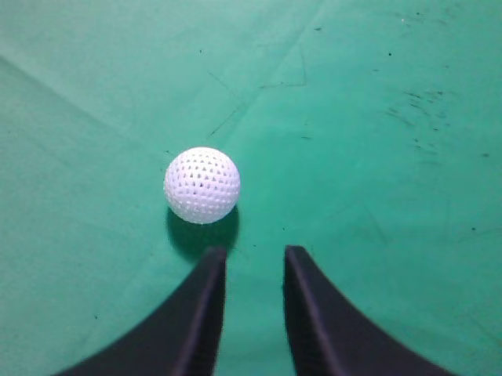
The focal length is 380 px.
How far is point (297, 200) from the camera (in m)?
0.236
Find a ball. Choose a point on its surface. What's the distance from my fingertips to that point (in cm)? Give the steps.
Where the fingertips would meet: pixel (258, 276), depth ≈ 12.0 cm
Ball: pixel (202, 178), depth ≈ 18.5 cm
Ahead = object depth − fingertip depth = 18.5 − 12.0 = 6.5 cm
Right of the fingertips ≈ -2.5 cm
Down from the fingertips ≈ -3.0 cm
Straight-line distance = √(ahead² + right² + down²) = √(6.5² + (-2.5)² + (-3.0)²) = 7.6 cm
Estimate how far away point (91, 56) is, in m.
0.237
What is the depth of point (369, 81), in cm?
26.6
